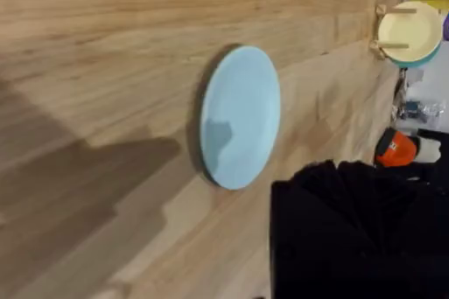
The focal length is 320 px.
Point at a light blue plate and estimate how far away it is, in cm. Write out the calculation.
Position in the image: (240, 120)
Endpoints: (240, 47), (240, 188)
Size in the image = 188 - 47 = 141 px
Actual size ~ 11.3 cm
Depth = focal length * actual size / size in the image = 320 * 11.3 / 141 = 25.6 cm
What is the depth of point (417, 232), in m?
0.137
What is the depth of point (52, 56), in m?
0.131
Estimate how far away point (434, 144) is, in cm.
163.9
